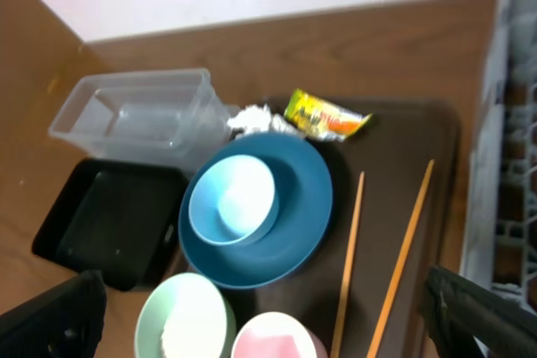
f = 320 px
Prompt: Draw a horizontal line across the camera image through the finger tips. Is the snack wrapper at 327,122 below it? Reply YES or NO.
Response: NO

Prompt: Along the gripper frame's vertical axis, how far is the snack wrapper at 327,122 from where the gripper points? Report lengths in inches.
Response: 1.7 in down

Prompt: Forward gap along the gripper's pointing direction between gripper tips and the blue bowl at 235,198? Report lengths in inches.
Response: ~12.8 in

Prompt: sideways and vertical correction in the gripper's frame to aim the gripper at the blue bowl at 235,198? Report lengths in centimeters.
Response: 3.3 cm to the left and 14.1 cm down

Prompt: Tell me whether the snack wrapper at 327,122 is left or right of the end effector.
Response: right

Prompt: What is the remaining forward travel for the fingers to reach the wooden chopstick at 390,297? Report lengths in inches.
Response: ~6.8 in

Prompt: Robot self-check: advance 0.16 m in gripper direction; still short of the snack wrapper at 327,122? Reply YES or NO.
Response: YES

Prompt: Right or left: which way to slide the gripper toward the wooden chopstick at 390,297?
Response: right

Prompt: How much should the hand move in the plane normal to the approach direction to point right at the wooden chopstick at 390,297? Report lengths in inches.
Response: 5.2 in to the right and 6.8 in down

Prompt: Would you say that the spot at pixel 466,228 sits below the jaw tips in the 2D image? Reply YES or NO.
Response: NO

